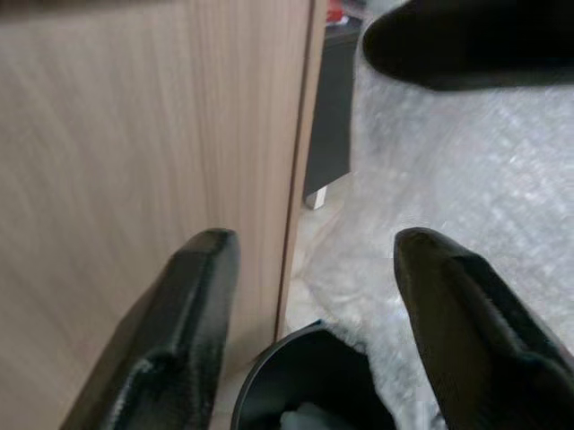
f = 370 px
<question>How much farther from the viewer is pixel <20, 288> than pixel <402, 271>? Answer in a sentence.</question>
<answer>With pixel <402, 271> set to zero depth, pixel <20, 288> sits at 145 mm.</answer>
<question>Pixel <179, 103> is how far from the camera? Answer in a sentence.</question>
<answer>The camera is separated from pixel <179, 103> by 256 mm.</answer>
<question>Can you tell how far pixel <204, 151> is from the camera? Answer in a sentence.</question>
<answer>In this image, the depth of pixel <204, 151> is roughly 299 mm.</answer>
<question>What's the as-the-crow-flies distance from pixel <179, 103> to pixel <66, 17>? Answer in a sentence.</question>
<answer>A straight line from pixel <179, 103> to pixel <66, 17> would be 85 mm long.</answer>
